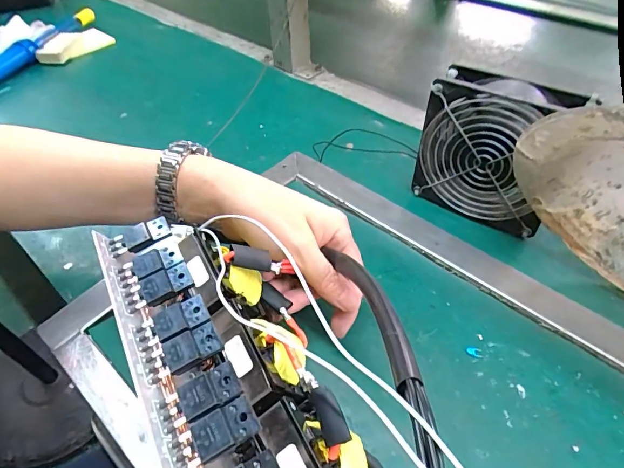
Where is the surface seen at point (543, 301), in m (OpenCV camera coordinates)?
(0.184, 0.054, 0.325)

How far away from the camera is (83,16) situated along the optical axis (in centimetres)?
72.4

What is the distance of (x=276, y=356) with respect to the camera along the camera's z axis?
0.205m

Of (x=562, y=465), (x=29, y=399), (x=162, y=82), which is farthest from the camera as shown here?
(x=29, y=399)

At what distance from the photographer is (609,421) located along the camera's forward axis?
26.8 centimetres

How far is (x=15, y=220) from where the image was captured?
11.53 inches

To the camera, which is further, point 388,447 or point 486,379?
point 486,379

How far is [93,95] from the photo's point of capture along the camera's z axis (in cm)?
64.3

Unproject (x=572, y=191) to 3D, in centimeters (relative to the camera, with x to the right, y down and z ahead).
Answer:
(19.5, -3.2, 30.5)

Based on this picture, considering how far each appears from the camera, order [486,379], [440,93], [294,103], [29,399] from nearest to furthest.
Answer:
[486,379]
[440,93]
[294,103]
[29,399]

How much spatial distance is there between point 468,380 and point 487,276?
0.310 ft

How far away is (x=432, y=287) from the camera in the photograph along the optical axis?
0.342 m

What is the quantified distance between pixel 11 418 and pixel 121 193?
3.485ft

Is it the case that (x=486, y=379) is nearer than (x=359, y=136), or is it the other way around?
(x=486, y=379)

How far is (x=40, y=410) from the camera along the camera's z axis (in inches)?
39.61

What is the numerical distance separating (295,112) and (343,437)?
428 mm

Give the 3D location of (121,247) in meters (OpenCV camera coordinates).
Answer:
(-0.104, 0.008, 0.223)

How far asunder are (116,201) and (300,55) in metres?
0.424

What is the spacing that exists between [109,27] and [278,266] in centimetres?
71.2

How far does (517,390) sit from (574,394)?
38 mm

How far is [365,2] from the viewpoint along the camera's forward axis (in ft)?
2.941

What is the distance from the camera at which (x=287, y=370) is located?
0.210 m

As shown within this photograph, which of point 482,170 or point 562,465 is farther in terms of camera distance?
point 482,170
